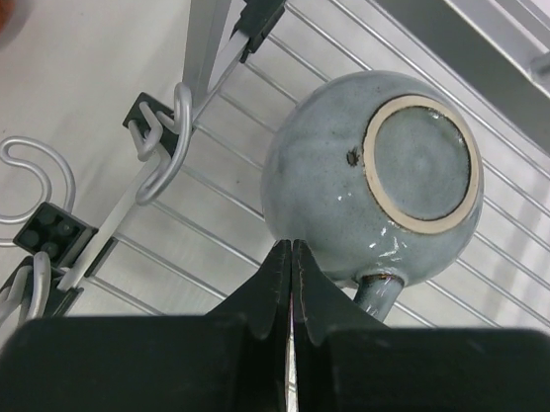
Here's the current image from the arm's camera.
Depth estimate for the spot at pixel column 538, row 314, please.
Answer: 30.9 centimeters
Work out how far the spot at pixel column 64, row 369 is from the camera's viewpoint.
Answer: 3.3 centimeters
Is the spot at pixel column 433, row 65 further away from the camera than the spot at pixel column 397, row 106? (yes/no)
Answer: yes
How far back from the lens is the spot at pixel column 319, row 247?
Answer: 14.4 centimeters
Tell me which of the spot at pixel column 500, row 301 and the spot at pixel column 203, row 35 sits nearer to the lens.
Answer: the spot at pixel column 203, row 35
